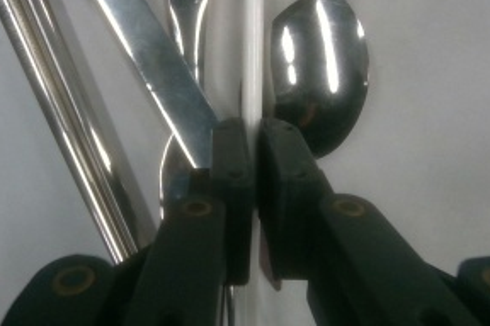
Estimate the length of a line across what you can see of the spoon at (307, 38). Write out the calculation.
Physical size ≈ 2.7 cm
Endpoints: (271, 38), (363, 38)
Size in pixels = 363 - 271 = 92 px
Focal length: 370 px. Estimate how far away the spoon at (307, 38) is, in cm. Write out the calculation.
Depth = focal length × physical size / size in pixels = 370 × 2.7 / 92 = 10.9 cm
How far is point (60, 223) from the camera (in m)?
0.119
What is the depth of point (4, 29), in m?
0.117
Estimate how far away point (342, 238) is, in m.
0.060
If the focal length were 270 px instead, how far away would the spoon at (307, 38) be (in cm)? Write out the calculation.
Depth = focal length × physical size / size in pixels = 270 × 2.7 / 92 = 7.9 cm
